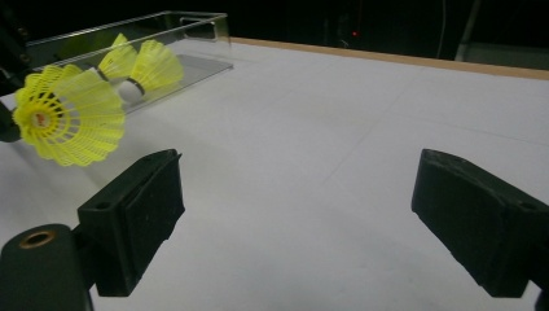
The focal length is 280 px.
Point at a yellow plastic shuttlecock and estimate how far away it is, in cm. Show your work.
Location: (69, 117)
Opposite edges: (69, 65), (69, 165)
Size in the image = 165 - 65 = 100 px
Physical size ~ 6.5 cm
Distance from the camera = focal length * physical size / size in the image = 280 * 6.5 / 100 = 18.2 cm
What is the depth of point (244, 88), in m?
0.372
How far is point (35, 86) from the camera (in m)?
0.177
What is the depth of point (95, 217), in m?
0.062
